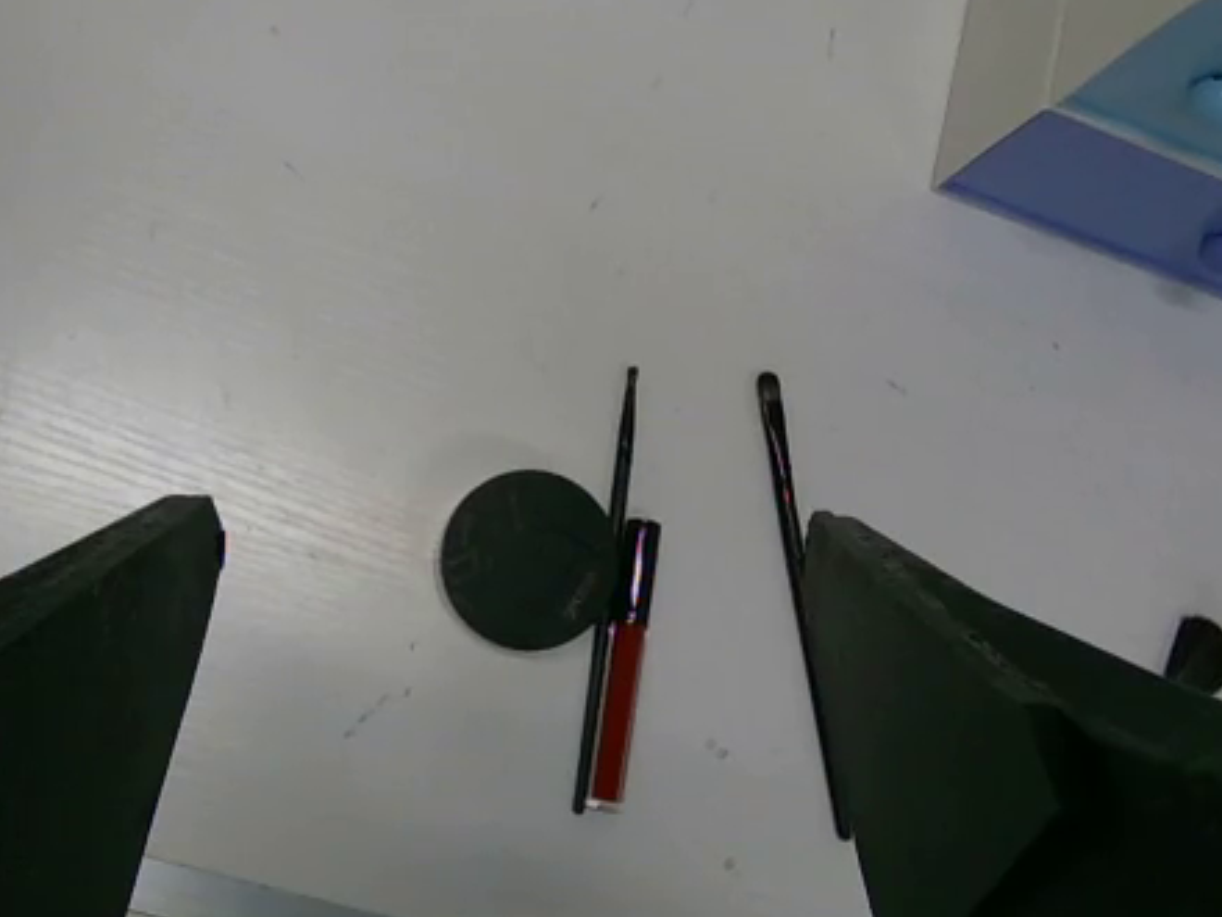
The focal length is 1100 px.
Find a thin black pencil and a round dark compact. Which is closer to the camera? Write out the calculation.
Thin black pencil: at (765, 382), depth ~ 42.5 cm
Round dark compact: at (526, 543), depth ~ 37.3 cm
Comparison: 37.3 < 42.5
Closer: round dark compact
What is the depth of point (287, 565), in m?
0.384
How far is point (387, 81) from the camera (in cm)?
42.2
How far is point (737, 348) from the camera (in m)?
0.429
